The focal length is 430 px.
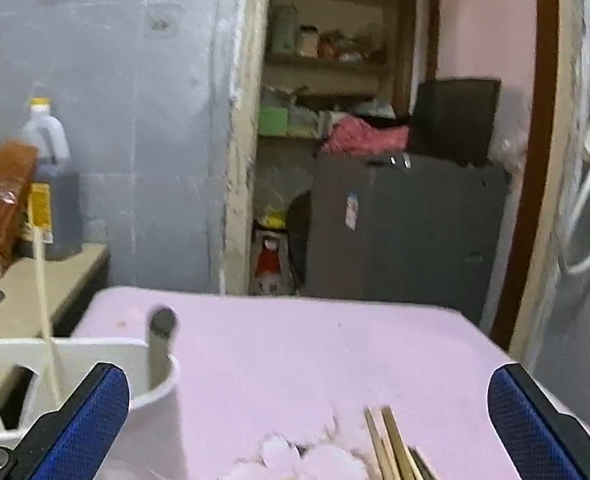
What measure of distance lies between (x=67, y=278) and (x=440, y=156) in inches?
50.36

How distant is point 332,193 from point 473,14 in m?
0.920

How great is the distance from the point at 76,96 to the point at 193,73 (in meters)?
0.207

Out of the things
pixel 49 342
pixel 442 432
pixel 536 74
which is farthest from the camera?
pixel 536 74

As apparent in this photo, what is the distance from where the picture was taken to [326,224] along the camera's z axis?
1458mm

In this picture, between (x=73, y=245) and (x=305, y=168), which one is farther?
(x=305, y=168)

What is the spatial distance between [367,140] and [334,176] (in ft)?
1.543

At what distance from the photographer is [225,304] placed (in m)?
0.510

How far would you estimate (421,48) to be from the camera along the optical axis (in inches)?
71.87

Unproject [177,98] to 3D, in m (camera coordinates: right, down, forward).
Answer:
(-0.196, -0.235, 0.668)

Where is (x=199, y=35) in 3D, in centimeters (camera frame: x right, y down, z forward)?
(-16.0, -33.8, 64.3)

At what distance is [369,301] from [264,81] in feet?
3.947

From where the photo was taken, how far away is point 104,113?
650mm

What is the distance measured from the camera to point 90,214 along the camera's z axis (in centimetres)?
69.1

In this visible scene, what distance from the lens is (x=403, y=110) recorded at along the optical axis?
190.9 centimetres

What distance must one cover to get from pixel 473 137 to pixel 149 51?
3.406ft

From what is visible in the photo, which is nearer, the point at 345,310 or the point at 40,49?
the point at 345,310

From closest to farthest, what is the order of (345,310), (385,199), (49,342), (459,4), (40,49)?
(49,342)
(345,310)
(40,49)
(385,199)
(459,4)

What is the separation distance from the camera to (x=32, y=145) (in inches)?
22.30

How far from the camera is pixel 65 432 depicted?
2.86 inches

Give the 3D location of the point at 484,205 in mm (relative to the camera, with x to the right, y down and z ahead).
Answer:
(590, -108, 1247)

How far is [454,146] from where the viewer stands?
1.370 m

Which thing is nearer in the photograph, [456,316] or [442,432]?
[442,432]
